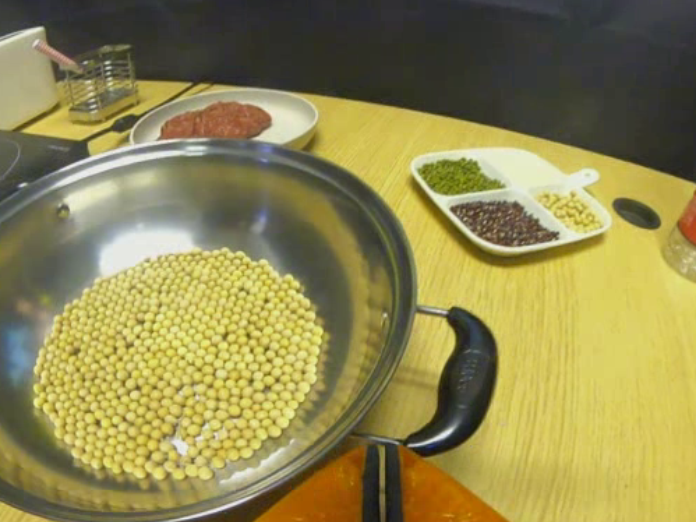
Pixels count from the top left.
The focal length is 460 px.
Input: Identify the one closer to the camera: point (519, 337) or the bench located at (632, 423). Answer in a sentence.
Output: Looking at point (519, 337) and the bench located at (632, 423), what sits nearer the lens is the bench located at (632, 423).
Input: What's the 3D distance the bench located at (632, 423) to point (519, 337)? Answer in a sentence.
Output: Point (519, 337) lies at a distance from the bench located at (632, 423) of about 3.8 in.
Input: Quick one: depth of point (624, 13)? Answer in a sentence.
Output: In camera coordinates, point (624, 13) has a depth of 15.2 in.
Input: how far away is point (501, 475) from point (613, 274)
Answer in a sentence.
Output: In the real scene, point (613, 274) and point (501, 475) are separated by 8.4 in, point to point.
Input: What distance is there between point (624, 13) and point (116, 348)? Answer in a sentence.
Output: Point (624, 13) and point (116, 348) are 24.7 in apart.
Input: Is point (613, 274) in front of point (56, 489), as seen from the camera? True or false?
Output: false
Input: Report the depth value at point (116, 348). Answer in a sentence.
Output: From the lens, point (116, 348) is about 9.0 in away.
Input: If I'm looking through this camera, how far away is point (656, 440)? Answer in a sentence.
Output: The depth at point (656, 440) is 7.6 in.
